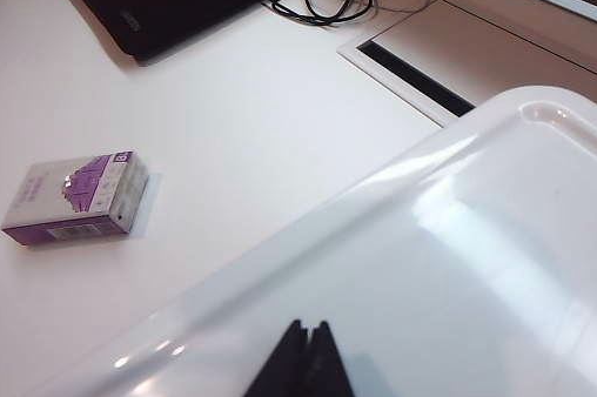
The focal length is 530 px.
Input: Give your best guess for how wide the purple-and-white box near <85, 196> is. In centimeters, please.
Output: 5.5 centimeters.
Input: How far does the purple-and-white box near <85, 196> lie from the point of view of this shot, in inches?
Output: 13.4 inches.
